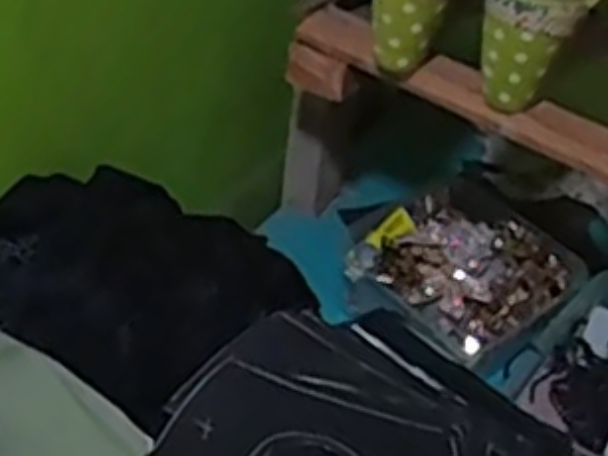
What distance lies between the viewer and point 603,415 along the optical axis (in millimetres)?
810

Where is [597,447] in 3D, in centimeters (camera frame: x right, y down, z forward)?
(20.8, 15.6, 80.4)

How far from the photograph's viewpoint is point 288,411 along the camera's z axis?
2.215 ft

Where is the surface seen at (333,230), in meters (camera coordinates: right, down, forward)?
(0.027, 0.003, 1.021)

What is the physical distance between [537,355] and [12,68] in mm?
459

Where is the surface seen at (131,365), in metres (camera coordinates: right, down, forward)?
(-0.107, 0.085, 0.693)

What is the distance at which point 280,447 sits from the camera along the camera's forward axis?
0.665 meters

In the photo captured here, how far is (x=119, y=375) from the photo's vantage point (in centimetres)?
69.3

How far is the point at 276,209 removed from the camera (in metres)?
1.060

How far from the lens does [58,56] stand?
2.462 ft

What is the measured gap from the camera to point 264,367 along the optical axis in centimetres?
69.0

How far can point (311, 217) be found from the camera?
1026 mm

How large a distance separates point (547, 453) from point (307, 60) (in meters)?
0.355

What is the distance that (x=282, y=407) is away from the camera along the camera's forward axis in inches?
26.65
